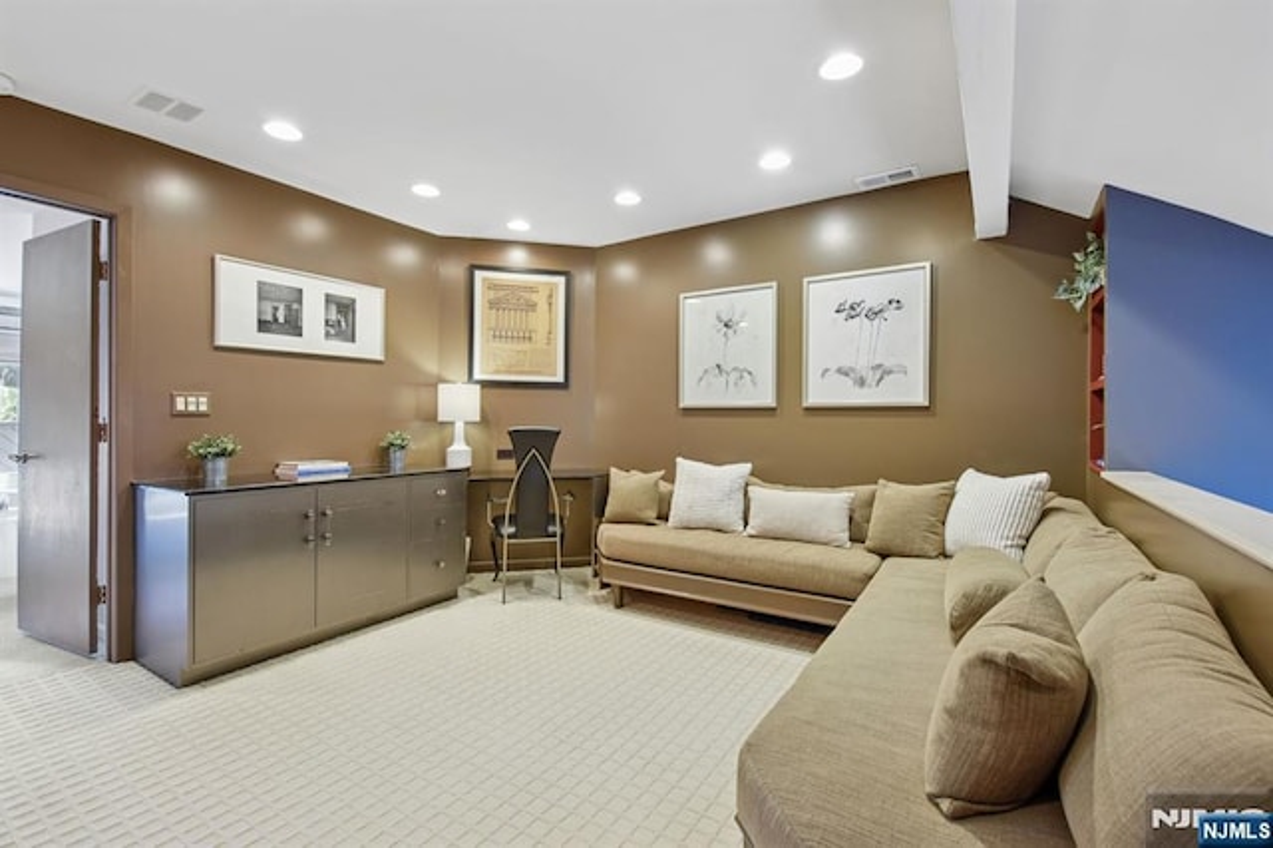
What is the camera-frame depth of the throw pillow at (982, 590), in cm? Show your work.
Edges: (948, 628), (1021, 563)
True size parallel to the image plane ≈ 30.0 cm
Size in the image = √((1021 - 948)² + (628 - 563)²) = 98 px
Focal length ≈ 580 px
Depth = focal length × true size / size in the image = 580 × 30.0 / 98 = 177.6 cm
